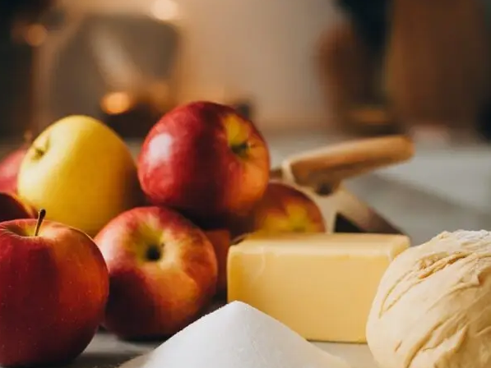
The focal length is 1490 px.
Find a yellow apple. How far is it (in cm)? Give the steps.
Pixel: (79, 173)
Opposite edges: (27, 152), (139, 200)
Size in the image = √((139 − 27)² + (200 − 152)²) = 122 px
Actual size ≈ 7.3 cm
Depth = focal length × actual size / size in the image = 1490 × 7.3 / 122 = 89.2 cm
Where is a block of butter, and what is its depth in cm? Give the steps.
Pixel: (313, 278)
Opposite edges: (228, 278), (379, 280)
Size in the image = √((379 − 228)² + (280 − 278)²) = 151 px
Actual size ≈ 8.3 cm
Depth = focal length × actual size / size in the image = 1490 × 8.3 / 151 = 81.9 cm
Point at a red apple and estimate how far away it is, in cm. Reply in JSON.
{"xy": [30, 293], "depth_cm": 74.8}
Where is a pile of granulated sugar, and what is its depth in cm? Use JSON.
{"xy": [235, 364], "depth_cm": 71.8}
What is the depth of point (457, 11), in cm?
226.3
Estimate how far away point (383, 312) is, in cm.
73.2
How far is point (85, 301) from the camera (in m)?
0.762
